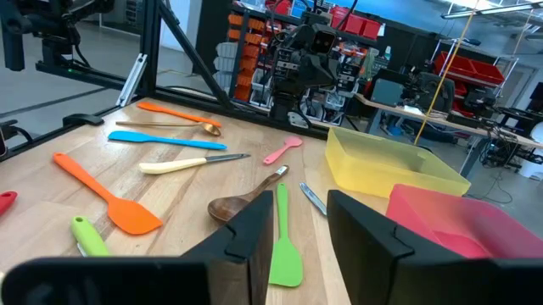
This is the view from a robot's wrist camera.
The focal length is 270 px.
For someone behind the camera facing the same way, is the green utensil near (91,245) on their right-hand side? No.
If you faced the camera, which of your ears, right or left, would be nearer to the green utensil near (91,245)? Right.
